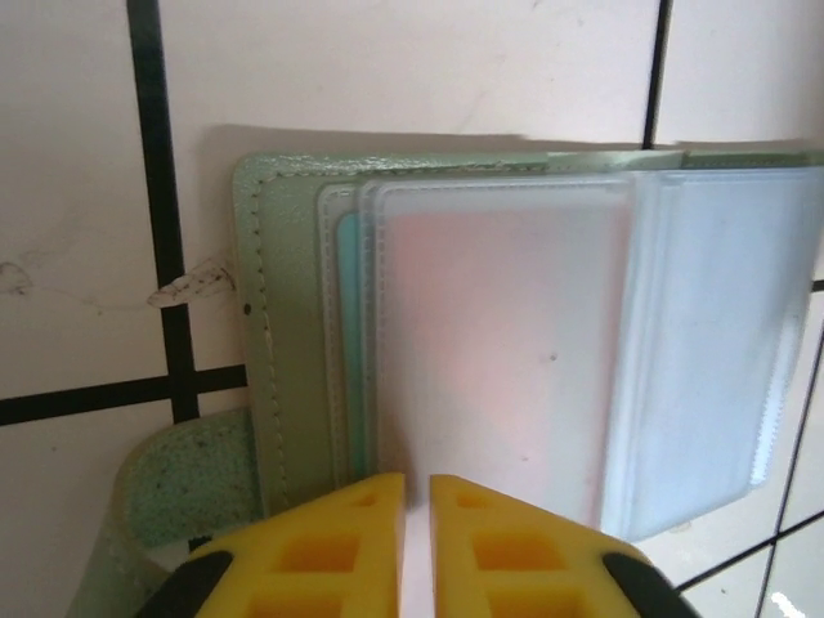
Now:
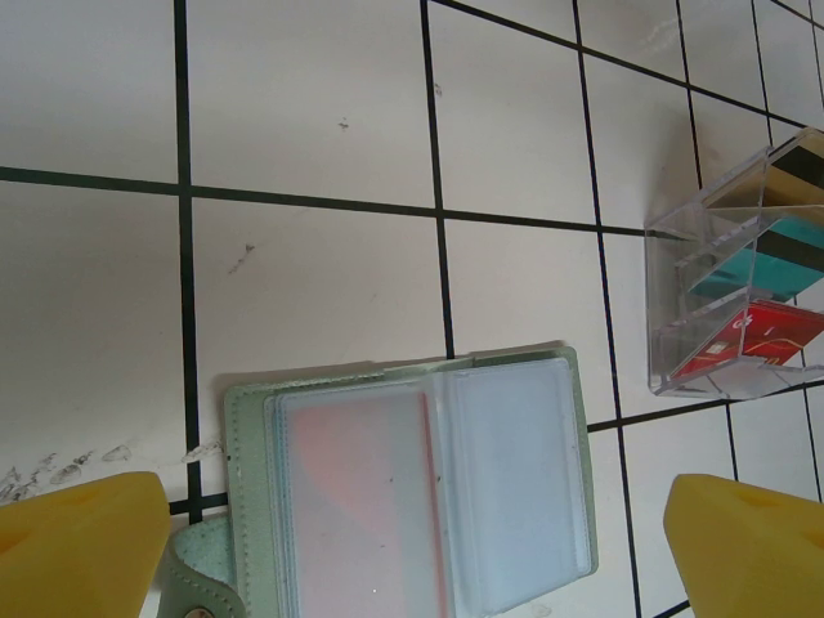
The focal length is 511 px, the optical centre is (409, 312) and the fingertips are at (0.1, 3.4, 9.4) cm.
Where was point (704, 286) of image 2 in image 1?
out of view
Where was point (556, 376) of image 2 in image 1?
[805, 195]
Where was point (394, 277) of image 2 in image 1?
out of view
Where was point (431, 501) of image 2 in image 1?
[603, 394]
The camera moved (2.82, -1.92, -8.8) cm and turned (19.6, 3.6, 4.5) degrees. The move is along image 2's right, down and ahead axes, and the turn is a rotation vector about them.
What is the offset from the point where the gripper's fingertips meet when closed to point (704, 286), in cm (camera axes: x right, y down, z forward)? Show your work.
Same point in image 1: out of view, so can't triangulate
Estimated depth ~ 25.7 cm
Right of the camera ~ 15.0 cm
Down from the camera ~ -1.3 cm
From the fingertips = (right, down, depth) - fingertips = (15.0, -1.3, 25.7) - (0.1, 3.4, 9.4) = (14.9, -4.7, 16.3) cm
If I closed now, would that point be between the fingertips? no
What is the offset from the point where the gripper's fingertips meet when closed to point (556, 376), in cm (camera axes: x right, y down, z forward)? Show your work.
Same point in image 1: (805, 195)
Lens distortion: small
With the camera's turn undone = (805, 195) rotated by (-19.6, -3.6, -4.5) degrees = (743, 346)
Shift in x = 743 - 556 = 187 px
Pixels from centre = 743 - 409 = 334 px
Depth = (focal length * move right - pixels from centre * move ahead) / shift = (511 * 2.82 - 334 * (-8.8)) / 187 = (1441.02 - (-2939.2)) / 187 = 4380.22 / 187 = 23.4 cm
Right of the camera = (x - centre x) * depth / focal length = (556 - 409) * 23.4 / 511 = 6.7 cm
Down from the camera = (y - centre y) * depth / focal length = (376 - 312) * 23.4 / 511 = 2.9 cm
From the fingertips = (right, down, depth) - fingertips = (6.7, 2.9, 23.4) - (0.1, 3.4, 9.4) = (6.6, -0.5, 14.0) cm
If I closed now, would that point be between the fingertips? no
